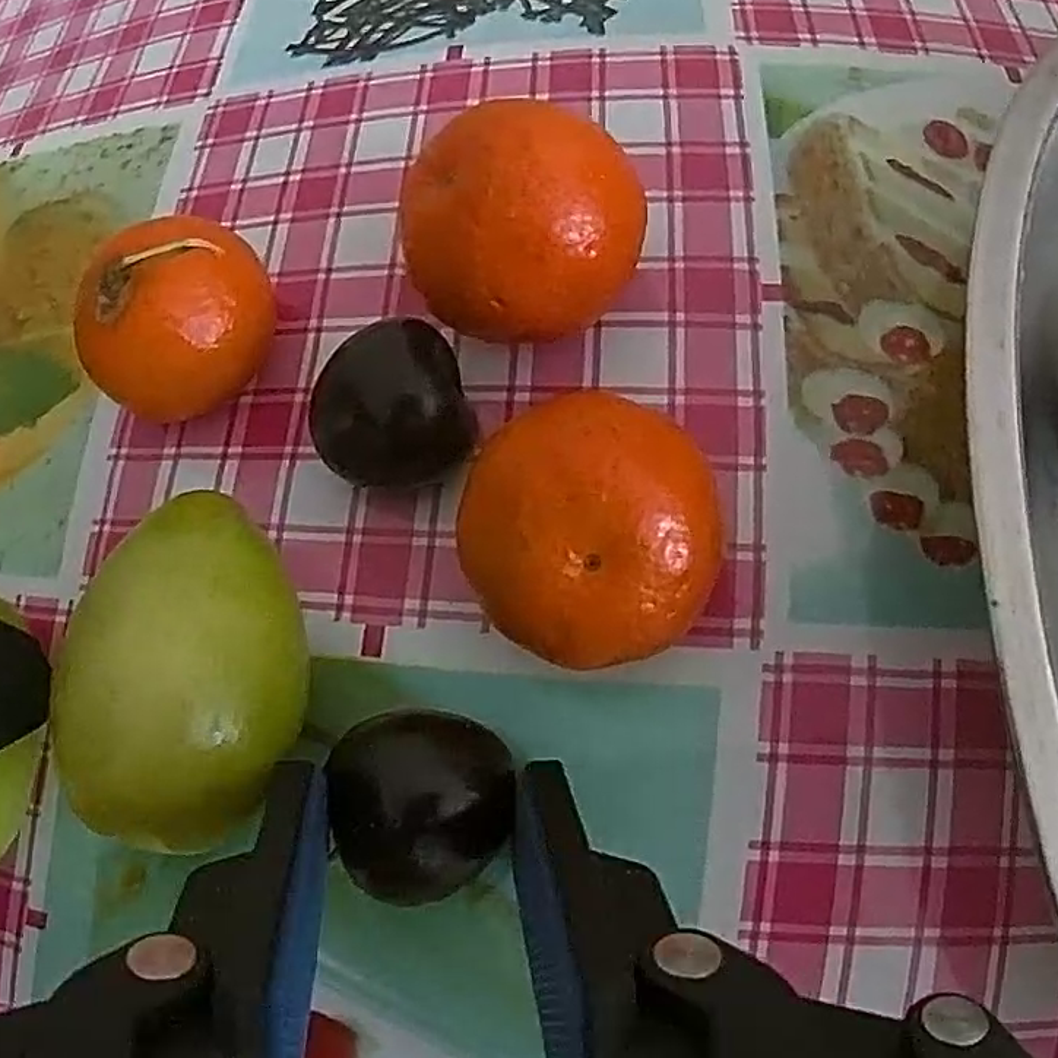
To grasp the green fruit at (181, 665), what opening width is needed? Tell me briefly.
Close to 3.8 centimetres.
